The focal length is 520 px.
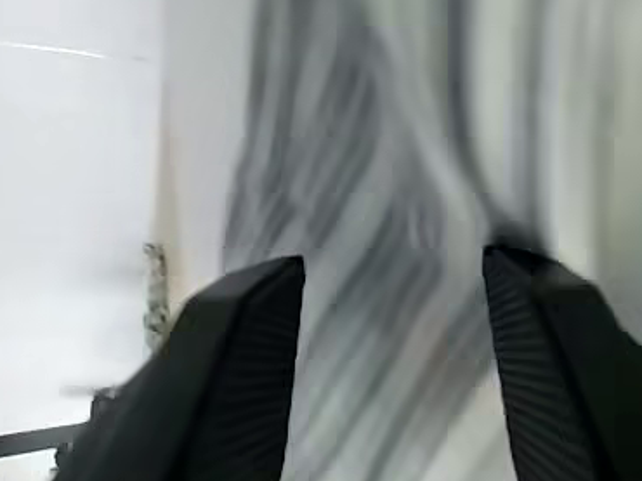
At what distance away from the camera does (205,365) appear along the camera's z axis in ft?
0.202

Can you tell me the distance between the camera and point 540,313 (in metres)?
0.065

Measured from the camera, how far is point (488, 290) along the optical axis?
0.082 metres

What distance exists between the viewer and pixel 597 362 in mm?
58

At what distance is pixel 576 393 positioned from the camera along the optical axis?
56 mm
